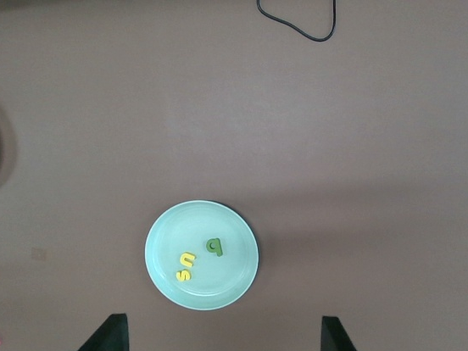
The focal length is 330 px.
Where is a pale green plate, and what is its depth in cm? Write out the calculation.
Pixel: (231, 275)
Edge pixels: (145, 255), (259, 255)
Size in the image = 259 - 145 = 114 px
True size ≈ 20.0 cm
Distance from the camera = focal length × true size / size in the image = 330 × 20.0 / 114 = 57.9 cm
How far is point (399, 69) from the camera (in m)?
0.52
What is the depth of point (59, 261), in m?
0.61
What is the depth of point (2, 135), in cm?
58.2
